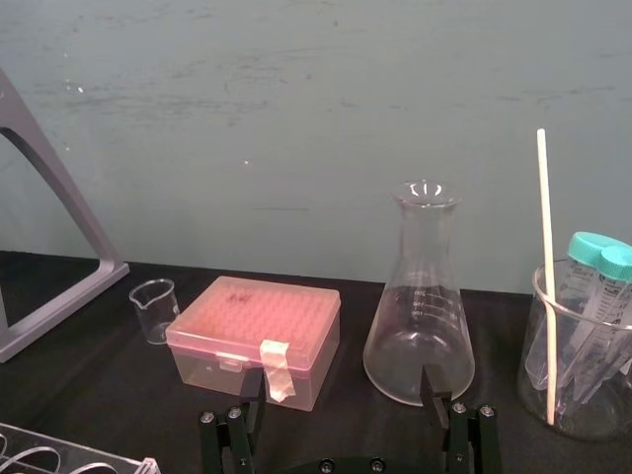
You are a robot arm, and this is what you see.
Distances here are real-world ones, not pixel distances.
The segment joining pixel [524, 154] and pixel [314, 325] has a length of 0.451 m.
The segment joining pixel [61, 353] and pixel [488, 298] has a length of 0.406 m.
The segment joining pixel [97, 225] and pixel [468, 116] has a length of 0.511 m.
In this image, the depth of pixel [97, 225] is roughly 0.437 m.
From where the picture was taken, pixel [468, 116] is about 0.561 m away.
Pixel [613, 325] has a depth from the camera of 0.208 m.
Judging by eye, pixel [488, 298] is 0.379 m from the camera.
